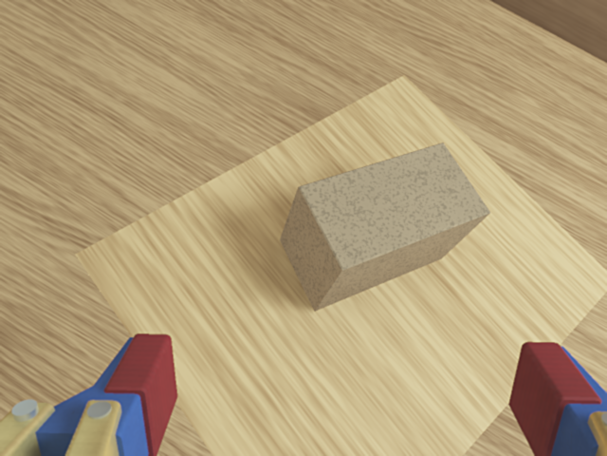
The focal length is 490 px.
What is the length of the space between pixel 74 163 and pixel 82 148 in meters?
0.01

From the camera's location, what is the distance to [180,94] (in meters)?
0.40

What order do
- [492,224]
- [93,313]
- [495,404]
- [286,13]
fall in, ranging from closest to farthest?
[93,313], [495,404], [492,224], [286,13]

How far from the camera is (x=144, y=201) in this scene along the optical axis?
1.150 feet

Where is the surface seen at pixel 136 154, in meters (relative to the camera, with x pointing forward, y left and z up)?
(0.367, 0.124, 0.055)

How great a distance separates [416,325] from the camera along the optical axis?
13.67 inches

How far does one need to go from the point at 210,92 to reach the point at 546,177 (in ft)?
0.99

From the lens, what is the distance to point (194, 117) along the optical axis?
1.292 feet

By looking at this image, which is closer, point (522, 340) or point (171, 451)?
point (171, 451)

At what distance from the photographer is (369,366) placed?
32.7cm

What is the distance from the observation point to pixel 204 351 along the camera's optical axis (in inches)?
12.22

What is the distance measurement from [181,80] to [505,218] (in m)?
0.29

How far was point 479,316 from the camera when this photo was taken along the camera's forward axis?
360mm

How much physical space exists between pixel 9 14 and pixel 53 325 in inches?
10.68

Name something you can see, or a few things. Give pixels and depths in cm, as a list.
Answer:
- box (378, 222): 29.3 cm

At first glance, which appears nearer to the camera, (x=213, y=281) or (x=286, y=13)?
(x=213, y=281)

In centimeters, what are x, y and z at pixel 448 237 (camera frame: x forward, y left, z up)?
(32.0, -9.4, -0.6)

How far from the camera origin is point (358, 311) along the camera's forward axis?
1.127 ft
